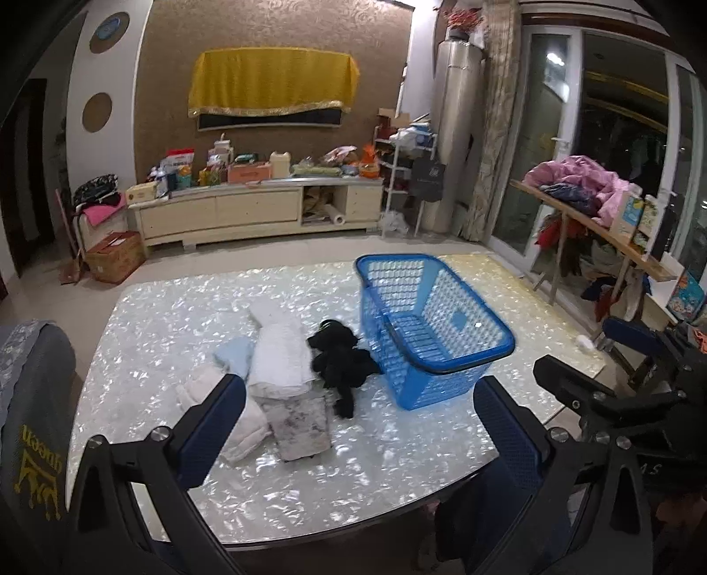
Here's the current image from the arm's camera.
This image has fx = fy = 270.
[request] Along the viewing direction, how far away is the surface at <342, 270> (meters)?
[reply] 0.70
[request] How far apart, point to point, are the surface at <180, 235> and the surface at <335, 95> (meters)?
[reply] 1.46
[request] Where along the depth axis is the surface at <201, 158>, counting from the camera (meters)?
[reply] 1.52
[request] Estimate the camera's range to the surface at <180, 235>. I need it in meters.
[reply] 1.48
